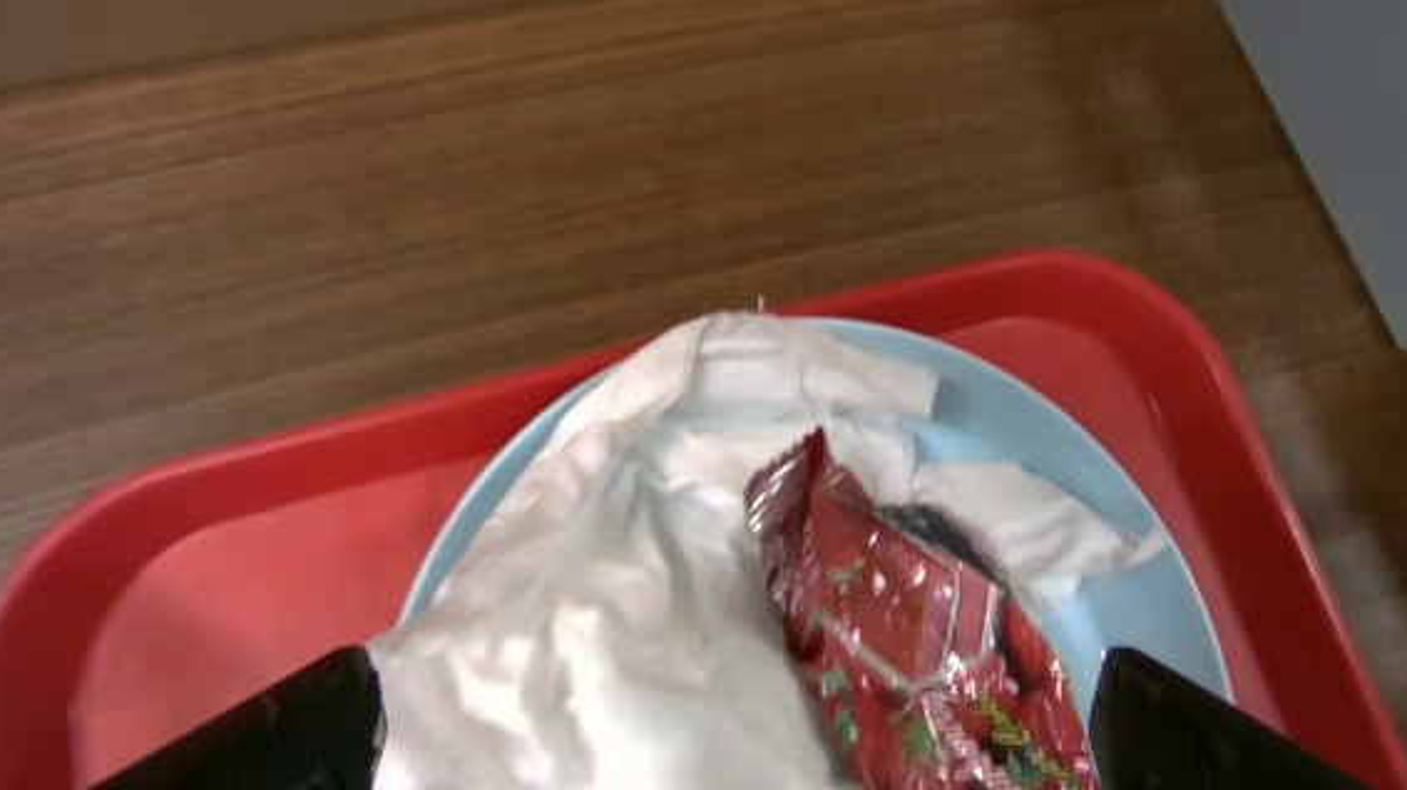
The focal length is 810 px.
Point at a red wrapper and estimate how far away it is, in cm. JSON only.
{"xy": [928, 662], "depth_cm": 17.8}
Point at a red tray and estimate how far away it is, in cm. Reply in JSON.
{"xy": [232, 565], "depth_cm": 18.9}
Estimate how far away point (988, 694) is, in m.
0.180
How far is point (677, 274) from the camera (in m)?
0.223
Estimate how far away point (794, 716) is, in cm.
16.3
